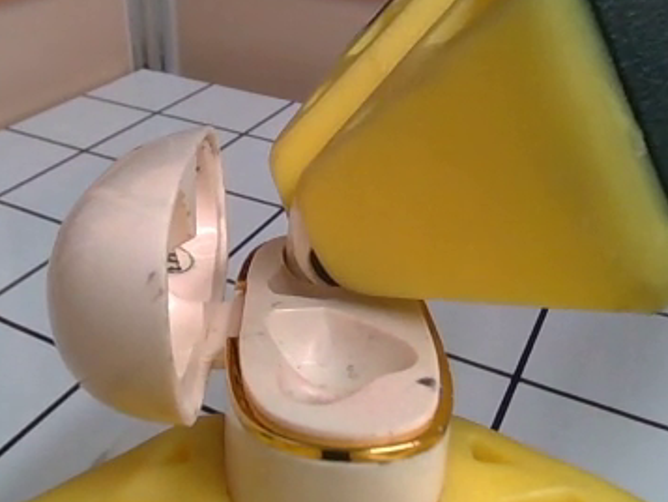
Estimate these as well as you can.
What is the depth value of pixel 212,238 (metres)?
Approximately 0.097 metres.

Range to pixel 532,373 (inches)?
Approximately 16.2 inches.

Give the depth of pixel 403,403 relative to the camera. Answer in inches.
Approximately 2.7 inches.

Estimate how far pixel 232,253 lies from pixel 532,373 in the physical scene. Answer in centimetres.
Approximately 20.8 centimetres.

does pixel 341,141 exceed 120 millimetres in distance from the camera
No.

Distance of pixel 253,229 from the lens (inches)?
Approximately 20.8 inches.

